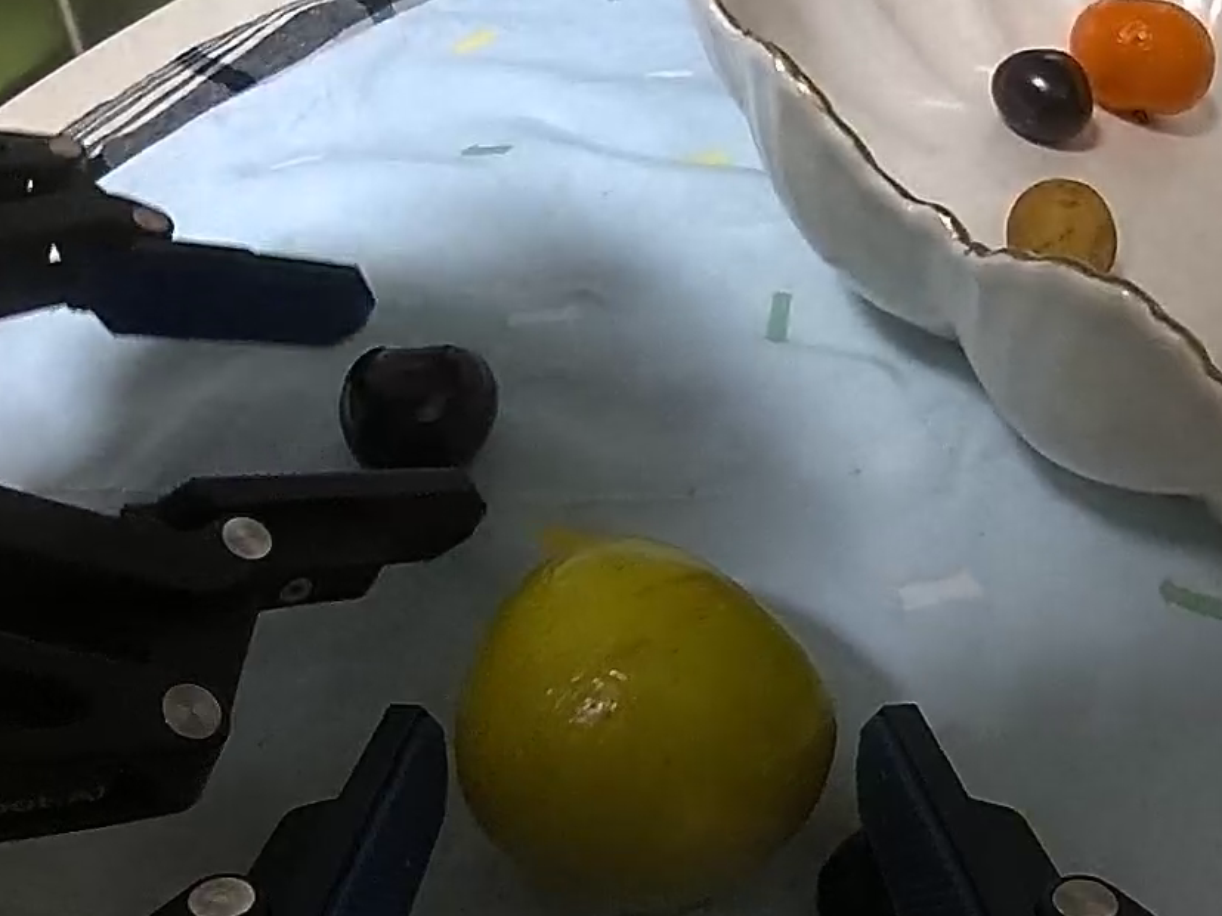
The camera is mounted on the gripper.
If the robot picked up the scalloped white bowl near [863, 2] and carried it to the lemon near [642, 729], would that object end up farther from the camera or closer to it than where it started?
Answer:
Closer.
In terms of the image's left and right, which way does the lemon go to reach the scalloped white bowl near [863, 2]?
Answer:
Right.
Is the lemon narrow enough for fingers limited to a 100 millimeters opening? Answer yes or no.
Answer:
Yes.
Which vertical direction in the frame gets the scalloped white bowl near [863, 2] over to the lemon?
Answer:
Down.
